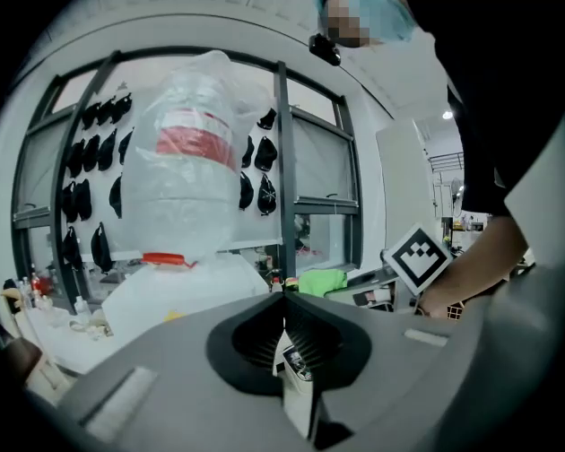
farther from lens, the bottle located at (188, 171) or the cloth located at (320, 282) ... the cloth
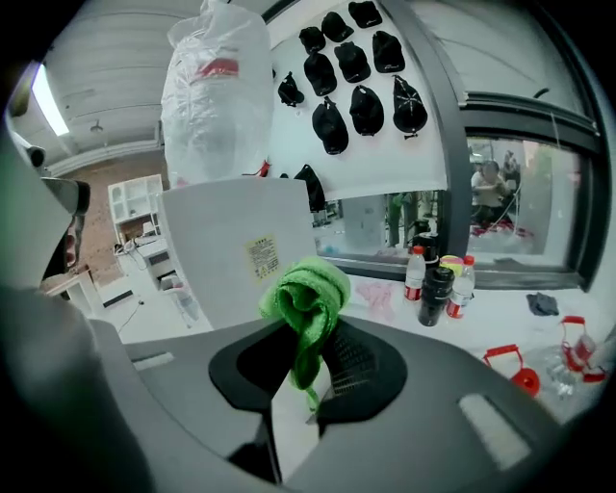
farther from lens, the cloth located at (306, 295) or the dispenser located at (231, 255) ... the dispenser
